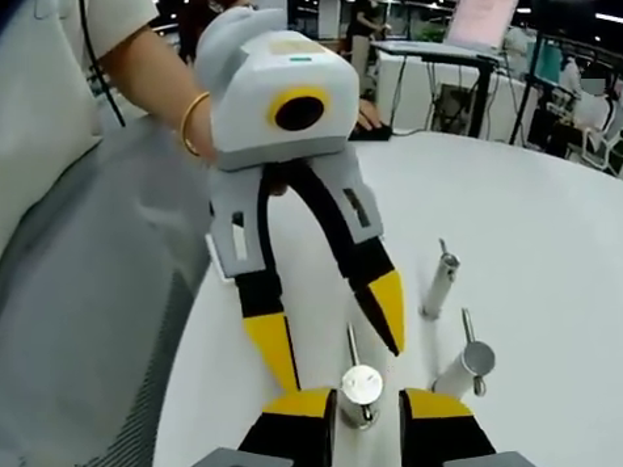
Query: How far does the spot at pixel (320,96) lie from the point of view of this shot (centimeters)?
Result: Approx. 10.9 centimeters.
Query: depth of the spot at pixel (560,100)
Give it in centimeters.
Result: Approx. 129.2 centimeters.
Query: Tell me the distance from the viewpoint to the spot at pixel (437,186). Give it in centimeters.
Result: Approx. 33.5 centimeters.
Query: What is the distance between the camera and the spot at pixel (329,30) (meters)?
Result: Approx. 4.281 meters.
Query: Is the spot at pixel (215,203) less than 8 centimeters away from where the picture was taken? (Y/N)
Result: N.
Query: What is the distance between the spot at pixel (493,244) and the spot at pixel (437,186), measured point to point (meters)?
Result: Approx. 0.116 meters.
